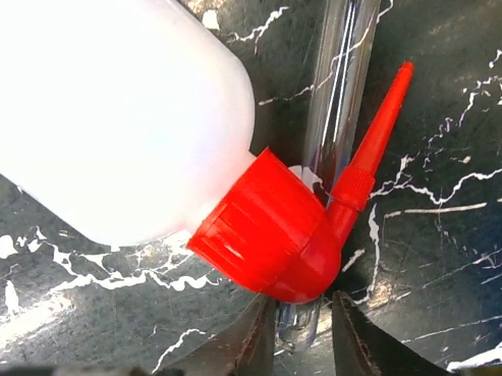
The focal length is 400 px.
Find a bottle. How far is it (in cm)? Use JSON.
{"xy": [116, 106], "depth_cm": 8.1}
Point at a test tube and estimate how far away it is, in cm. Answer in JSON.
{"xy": [349, 18], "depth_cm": 12.0}
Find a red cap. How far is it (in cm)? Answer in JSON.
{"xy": [270, 235], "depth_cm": 9.8}
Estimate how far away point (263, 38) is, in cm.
12.2
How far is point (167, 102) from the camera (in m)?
0.083
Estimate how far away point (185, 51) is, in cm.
8.3
